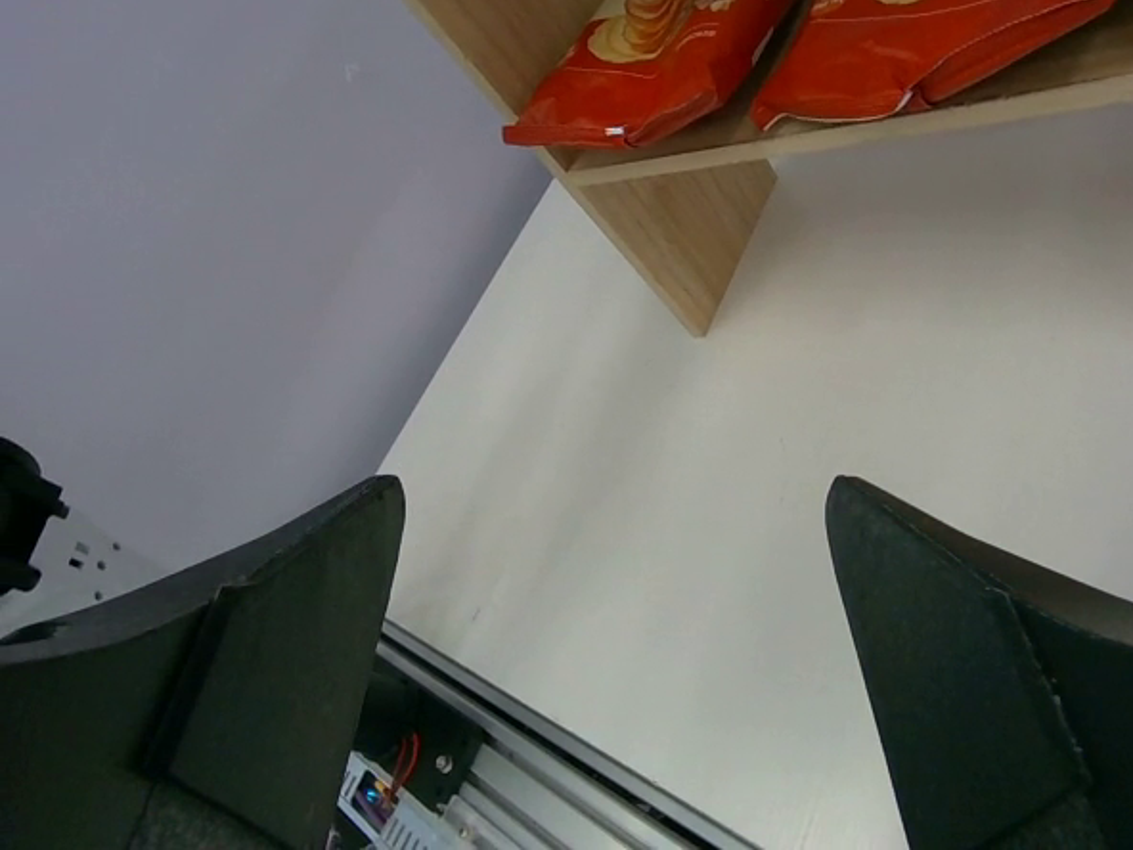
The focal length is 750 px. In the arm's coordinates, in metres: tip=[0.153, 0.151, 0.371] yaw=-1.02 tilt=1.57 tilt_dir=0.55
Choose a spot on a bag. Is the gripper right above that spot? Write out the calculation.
Bag: pixel (678, 35)
Going straight down, the gripper lands at: (1028, 814)
Gap right in the image ≈ -0.010 m
Gap up in the image ≈ 0.363 m
Image right, in the arm's axes = (cos(yaw), sin(yaw)) = (cos(-1.02), sin(-1.02)) = (0.523, -0.852)
Image up, in the arm's axes = (-sin(yaw), cos(yaw)) = (0.852, 0.523)
Move = gap right × image right + gap up × image up = -0.010 × (0.523, -0.852) + 0.363 × (0.852, 0.523) = (0.304, 0.198) m
Goal = tip + move = (0.153, 0.151) + (0.304, 0.198) = (0.457, 0.349) m
Distance to move = √(0.304² + 0.198²) = 0.363 m
Lined up (within 0.02 m)? 0.363 ≥ 0.02, so no
